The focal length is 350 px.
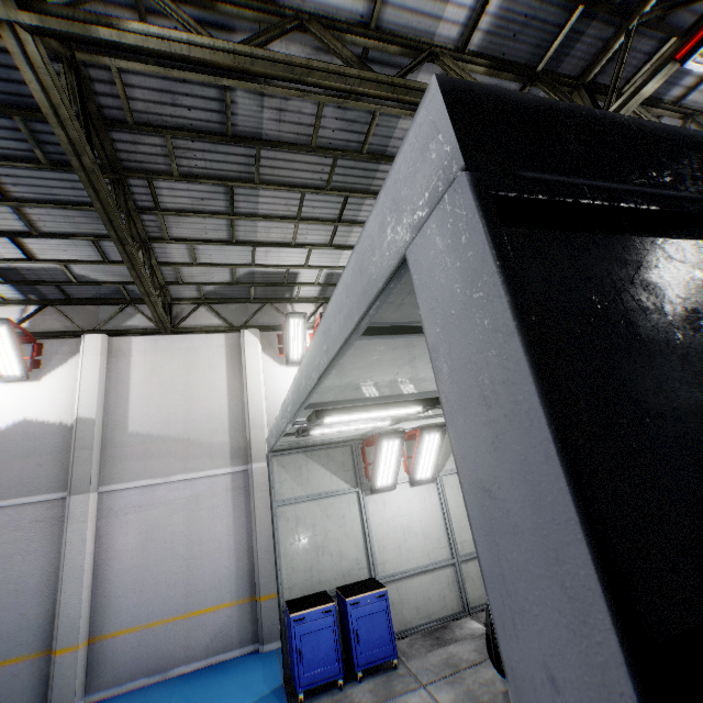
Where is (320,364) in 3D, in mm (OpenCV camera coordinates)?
(-213, 86, 2391)

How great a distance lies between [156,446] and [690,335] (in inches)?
406

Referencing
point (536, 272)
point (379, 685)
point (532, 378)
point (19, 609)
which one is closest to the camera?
point (532, 378)

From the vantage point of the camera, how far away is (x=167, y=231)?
25.7 ft

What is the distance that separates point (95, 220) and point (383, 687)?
33.1ft

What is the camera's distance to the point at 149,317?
33.0 feet

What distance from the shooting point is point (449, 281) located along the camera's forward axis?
898mm

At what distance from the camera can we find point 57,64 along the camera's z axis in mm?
4629

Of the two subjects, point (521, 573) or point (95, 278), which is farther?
point (95, 278)

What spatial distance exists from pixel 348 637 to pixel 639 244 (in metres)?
7.57

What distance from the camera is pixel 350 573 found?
24.2ft

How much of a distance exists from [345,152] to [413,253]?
6.44m

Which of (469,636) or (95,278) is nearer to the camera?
(469,636)

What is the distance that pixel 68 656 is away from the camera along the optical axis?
7.11m

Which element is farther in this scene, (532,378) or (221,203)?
(221,203)

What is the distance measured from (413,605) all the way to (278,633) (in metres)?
3.30

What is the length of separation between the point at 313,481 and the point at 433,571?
3.35 metres

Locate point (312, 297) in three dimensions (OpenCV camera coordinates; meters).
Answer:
(-1.30, -1.82, 11.75)

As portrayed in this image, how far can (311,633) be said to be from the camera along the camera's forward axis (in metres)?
6.00

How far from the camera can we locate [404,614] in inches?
291

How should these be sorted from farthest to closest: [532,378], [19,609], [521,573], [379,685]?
[19,609] → [379,685] → [521,573] → [532,378]

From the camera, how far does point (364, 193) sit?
759cm

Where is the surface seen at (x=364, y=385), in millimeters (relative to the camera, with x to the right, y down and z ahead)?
(110, 293, 3074)
